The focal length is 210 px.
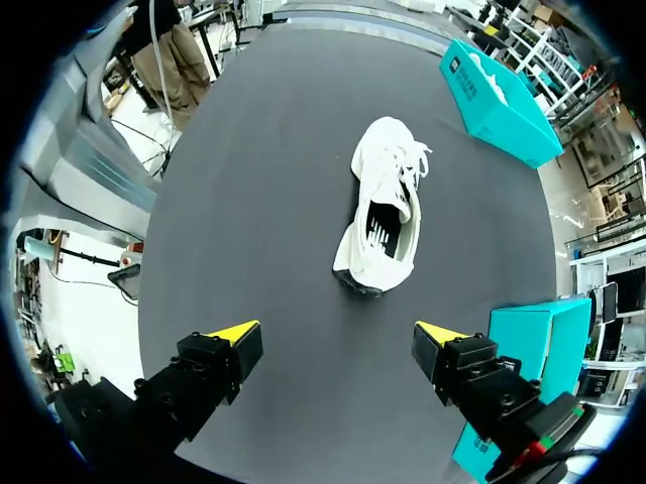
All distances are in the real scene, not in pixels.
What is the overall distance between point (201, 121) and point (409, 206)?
0.460 m

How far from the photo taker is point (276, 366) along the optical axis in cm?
26.5

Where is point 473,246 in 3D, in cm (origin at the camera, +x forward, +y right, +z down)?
(33.0, 24.5, -0.3)

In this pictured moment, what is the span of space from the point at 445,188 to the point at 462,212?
0.181 feet

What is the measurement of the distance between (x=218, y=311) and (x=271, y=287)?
3.69 inches

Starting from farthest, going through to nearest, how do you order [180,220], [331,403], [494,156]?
[494,156] > [180,220] > [331,403]

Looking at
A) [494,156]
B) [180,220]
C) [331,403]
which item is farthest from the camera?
[494,156]

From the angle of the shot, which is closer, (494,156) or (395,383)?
(395,383)

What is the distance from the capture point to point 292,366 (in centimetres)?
26.7

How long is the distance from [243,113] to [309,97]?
0.465 ft

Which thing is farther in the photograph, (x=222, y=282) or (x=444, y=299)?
(x=444, y=299)

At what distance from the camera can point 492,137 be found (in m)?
0.368

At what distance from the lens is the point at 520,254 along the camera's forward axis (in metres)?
0.342

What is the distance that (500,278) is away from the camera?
0.325 meters

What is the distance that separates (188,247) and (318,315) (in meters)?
0.238

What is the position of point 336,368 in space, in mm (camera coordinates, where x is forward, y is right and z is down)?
(272, -3, 175)

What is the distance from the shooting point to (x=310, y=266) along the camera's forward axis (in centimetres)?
29.8

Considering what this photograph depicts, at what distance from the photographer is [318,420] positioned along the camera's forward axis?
0.251 m

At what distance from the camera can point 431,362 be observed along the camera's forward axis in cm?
8.5

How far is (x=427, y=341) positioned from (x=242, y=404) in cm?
32.1

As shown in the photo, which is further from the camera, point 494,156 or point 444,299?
point 494,156

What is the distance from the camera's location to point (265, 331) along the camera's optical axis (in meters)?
0.274

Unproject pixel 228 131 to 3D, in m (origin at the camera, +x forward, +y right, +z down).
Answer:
(0.331, -0.217, -0.230)
